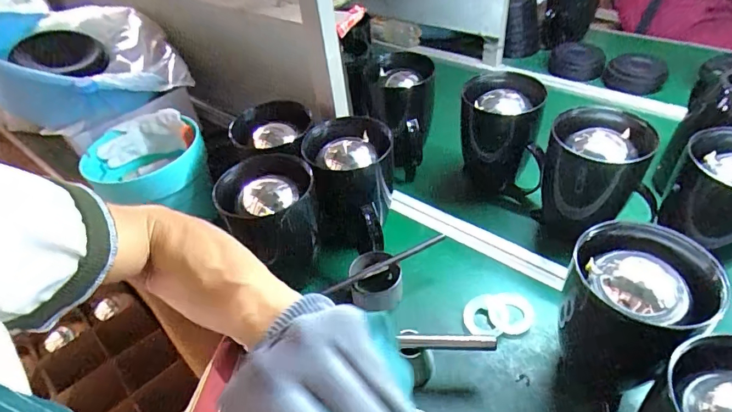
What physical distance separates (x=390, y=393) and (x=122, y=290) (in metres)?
1.011

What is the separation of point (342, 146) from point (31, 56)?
0.741 metres

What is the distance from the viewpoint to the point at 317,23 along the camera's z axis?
0.644 metres

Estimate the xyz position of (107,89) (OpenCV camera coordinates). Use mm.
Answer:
(-488, -220, 815)

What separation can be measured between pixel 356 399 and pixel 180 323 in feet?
2.608

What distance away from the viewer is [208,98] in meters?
1.114

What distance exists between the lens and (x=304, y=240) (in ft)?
2.023

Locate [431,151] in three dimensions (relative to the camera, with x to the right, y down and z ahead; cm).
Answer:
(12.3, -10.2, 81.8)

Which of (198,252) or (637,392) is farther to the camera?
(637,392)

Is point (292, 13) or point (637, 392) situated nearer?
point (637, 392)

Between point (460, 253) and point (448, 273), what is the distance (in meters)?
0.044

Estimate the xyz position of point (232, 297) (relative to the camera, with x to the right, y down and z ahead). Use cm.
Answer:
(-9.5, 6.5, 30.9)

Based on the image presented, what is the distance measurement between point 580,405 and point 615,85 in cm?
82.9

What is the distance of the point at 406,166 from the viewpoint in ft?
2.851

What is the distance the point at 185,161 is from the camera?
2.489 ft

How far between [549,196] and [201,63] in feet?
2.851

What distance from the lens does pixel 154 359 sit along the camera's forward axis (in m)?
0.874

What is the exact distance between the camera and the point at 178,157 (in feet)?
2.471

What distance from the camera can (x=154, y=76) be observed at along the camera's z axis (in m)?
0.867

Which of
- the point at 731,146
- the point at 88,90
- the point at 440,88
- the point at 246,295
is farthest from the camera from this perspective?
the point at 88,90

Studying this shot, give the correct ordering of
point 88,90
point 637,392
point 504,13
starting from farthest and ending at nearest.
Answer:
point 504,13 > point 88,90 > point 637,392

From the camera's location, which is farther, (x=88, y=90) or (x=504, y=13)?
(x=504, y=13)

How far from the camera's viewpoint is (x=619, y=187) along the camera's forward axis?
59.1cm
